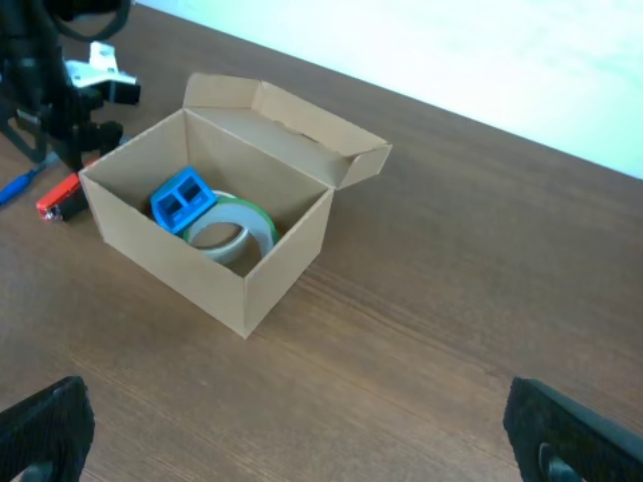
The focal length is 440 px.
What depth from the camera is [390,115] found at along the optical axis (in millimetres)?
676

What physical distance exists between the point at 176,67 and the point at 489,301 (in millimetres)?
575

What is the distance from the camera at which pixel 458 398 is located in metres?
0.407

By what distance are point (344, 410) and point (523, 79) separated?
52.9cm

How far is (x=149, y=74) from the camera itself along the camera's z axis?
0.661 meters

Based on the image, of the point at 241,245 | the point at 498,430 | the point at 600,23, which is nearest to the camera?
the point at 498,430

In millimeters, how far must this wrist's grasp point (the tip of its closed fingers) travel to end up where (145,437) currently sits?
313

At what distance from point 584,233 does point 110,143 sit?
1.892ft

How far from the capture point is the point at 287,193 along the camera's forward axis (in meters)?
0.454

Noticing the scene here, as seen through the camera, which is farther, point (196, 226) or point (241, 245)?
point (241, 245)

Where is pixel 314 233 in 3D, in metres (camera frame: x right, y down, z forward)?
(-0.008, -0.007, 0.428)

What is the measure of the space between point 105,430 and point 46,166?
33.6 centimetres

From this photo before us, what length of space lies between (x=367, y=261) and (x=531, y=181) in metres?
0.296

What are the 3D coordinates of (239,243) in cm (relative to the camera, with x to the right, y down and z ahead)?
(-8.6, 0.2, 45.2)

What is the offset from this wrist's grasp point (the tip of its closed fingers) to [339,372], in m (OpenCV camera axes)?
(0.021, 0.088, 0.311)

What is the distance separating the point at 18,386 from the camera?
35.5cm

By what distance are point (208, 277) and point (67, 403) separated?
0.948 feet

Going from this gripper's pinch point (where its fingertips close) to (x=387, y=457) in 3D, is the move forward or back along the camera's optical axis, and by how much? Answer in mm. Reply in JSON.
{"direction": "forward", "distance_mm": 271}

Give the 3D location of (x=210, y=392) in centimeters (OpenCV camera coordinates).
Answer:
(-9.7, 13.3, 37.6)

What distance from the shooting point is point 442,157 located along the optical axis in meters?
0.628

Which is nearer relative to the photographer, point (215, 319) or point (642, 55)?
point (215, 319)

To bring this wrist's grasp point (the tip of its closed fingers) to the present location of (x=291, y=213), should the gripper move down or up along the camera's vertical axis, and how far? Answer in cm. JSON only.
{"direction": "up", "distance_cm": 6.4}

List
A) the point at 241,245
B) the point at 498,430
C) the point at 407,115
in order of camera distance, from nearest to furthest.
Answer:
the point at 498,430 < the point at 241,245 < the point at 407,115

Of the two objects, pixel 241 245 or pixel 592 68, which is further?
pixel 592 68

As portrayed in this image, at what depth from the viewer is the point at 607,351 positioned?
46.4cm

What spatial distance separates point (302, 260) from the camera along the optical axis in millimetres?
442

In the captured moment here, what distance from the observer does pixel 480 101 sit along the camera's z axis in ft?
2.221
